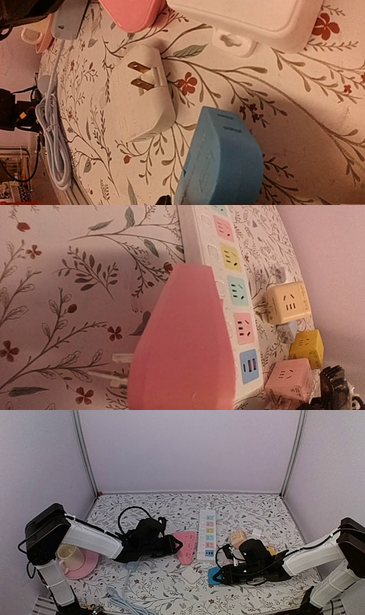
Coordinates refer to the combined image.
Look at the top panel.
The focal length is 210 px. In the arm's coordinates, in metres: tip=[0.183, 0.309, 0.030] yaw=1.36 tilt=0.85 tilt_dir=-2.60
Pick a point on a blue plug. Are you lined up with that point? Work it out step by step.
Blue plug: at (218, 177)
Going straight down, the gripper lands at: (203, 204)
Offset right in the image ≈ 0.026 m
Offset up in the image ≈ 0.023 m
Image right, in the arm's axes = (cos(yaw), sin(yaw)) = (cos(1.36), sin(1.36)) = (0.209, 0.978)
Image up, in the arm's axes = (-sin(yaw), cos(yaw)) = (-0.978, 0.209)
Move = offset right × image right + offset up × image up = 0.026 × (0.209, 0.978) + 0.023 × (-0.978, 0.209) = (-0.017, 0.030) m
Goal = tip + move = (0.183, 0.309) + (-0.017, 0.030) = (0.166, 0.339) m
Length of the move = √((-0.017)² + 0.030²) = 0.034 m
Lined up (within 0.02 m)? 0.034 ≥ 0.02, so no
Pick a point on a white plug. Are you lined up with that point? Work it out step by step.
White plug: at (143, 97)
Going straight down, the gripper lands at: (203, 204)
Offset right in the image ≈ -0.052 m
Offset up in the image ≈ 0.058 m
Image right, in the arm's axes = (cos(yaw), sin(yaw)) = (cos(1.36), sin(1.36)) = (0.209, 0.978)
Image up, in the arm's axes = (-sin(yaw), cos(yaw)) = (-0.978, 0.209)
Move = offset right × image right + offset up × image up = -0.052 × (0.209, 0.978) + 0.058 × (-0.978, 0.209) = (-0.068, -0.039) m
Goal = tip + move = (0.183, 0.309) + (-0.068, -0.039) = (0.115, 0.270) m
Length of the move = √((-0.068)² + (-0.039)²) = 0.078 m
Lined up (within 0.02 m)? 0.078 ≥ 0.02, so no
